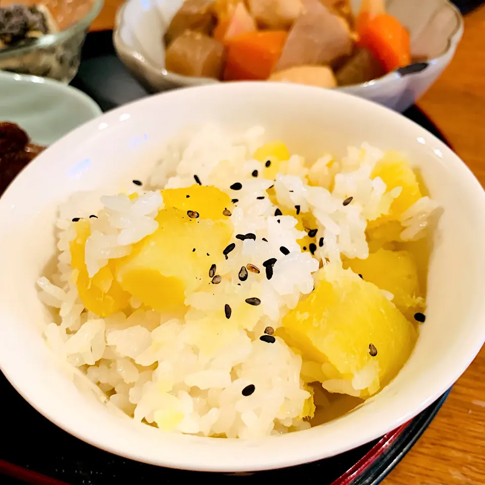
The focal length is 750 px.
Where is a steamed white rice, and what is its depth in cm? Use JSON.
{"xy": [186, 346], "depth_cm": 18.3}
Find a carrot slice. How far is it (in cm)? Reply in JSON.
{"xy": [253, 54], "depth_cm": 28.5}
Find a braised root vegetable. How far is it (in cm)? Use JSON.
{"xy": [307, 76], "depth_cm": 27.0}
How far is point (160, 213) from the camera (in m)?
0.187
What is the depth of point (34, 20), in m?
0.306
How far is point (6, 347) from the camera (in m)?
0.179
